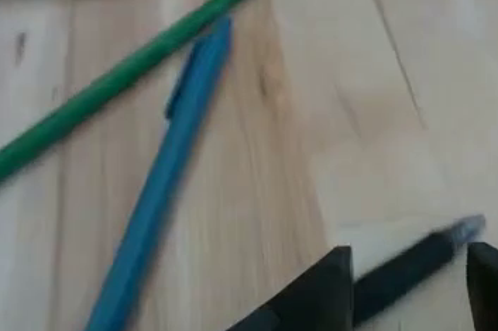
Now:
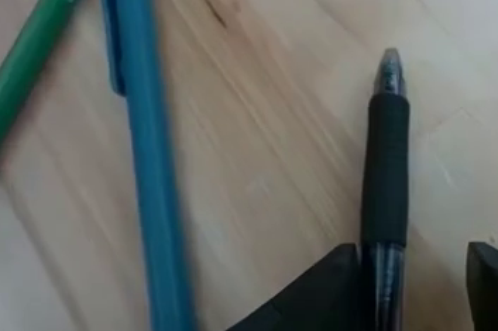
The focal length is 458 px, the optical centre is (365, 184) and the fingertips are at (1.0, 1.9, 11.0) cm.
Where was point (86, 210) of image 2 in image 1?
[104, 195]
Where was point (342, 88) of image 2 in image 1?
[328, 163]
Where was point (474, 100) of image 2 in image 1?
[436, 205]
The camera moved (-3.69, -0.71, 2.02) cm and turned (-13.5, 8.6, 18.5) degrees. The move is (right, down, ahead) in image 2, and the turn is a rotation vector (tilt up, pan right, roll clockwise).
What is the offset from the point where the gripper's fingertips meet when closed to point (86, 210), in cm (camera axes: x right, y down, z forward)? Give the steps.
Match in image 1: (104, 195)
Lens distortion: small
Corrected for the turn = (104, 195) rotated by (13.5, -8.6, -18.5) degrees = (6, 187)
Shift in x = 6 - 86 = -80 px
Pixels from centre = 6 - 365 = -359 px
Depth = (focal length * move right - pixels from centre * move ahead) / shift = (458 * (-3.69) - (-359) * 2.02) / (-80) = (-1690.02 - (-725.18)) / (-80) = -964.84 / (-80) = 12.1 cm
Right of the camera = (x - centre x) * depth / focal length = (86 - 365) * 12.1 / 458 = -7.4 cm
Down from the camera = (y - centre y) * depth / focal length = (210 - 184) * 12.1 / 458 = 0.7 cm
Offset = (right, down, depth) - fingertips = (-7.4, 0.7, 12.1) - (1.0, 1.9, 11.0) = (-8.4, -1.2, 1.1) cm
Between the fingers? no
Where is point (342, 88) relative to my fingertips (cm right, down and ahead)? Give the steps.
Match in image 1: (328, 163)
Lens distortion: small
Corrected for the turn = (328, 163) rotated by (13.5, -8.6, -18.5) degrees = (232, 77)
Shift in x = 232 - 342 = -110 px
Pixels from centre = 232 - 365 = -133 px
Depth = (focal length * move right - pixels from centre * move ahead) / shift = (458 * (-3.69) - (-133) * 2.02) / (-110) = (-1690.02 - (-268.66)) / (-110) = -1421.36 / (-110) = 12.9 cm
Right of the camera = (x - centre x) * depth / focal length = (342 - 365) * 12.9 / 458 = -0.6 cm
Down from the camera = (y - centre y) * depth / focal length = (88 - 184) * 12.9 / 458 = -2.7 cm
Offset = (right, down, depth) - fingertips = (-0.6, -2.7, 12.9) - (1.0, 1.9, 11.0) = (-1.6, -4.6, 1.9) cm
Between the fingers? no
